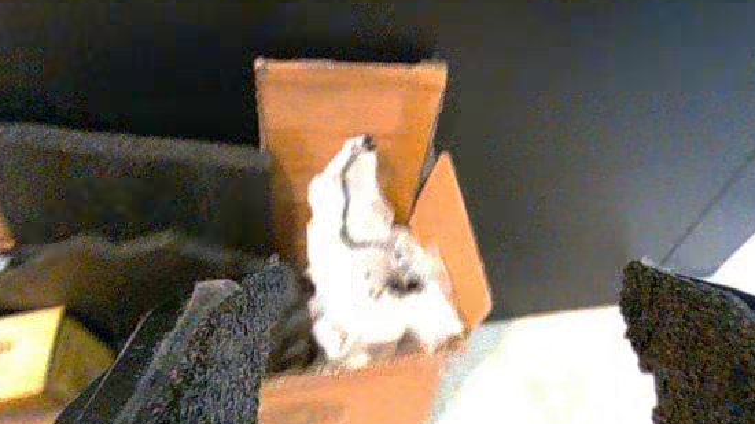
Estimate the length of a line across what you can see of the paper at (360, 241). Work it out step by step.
Actual size ≈ 16.4 cm
Endpoints: (335, 154), (392, 346)
Size in pixels = sqrt((392 - 335)^2 + (346 - 154)^2) = 200 px
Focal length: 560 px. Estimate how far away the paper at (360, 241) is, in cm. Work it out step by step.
Distance from the camera = focal length * actual size / size in pixels = 560 * 16.4 / 200 = 45.9 cm
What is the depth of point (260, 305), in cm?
9.9
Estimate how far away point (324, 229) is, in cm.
45.7
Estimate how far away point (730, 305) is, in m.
0.08
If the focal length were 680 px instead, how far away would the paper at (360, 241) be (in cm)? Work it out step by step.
Distance from the camera = focal length * actual size / size in pixels = 680 * 16.4 / 200 = 55.8 cm
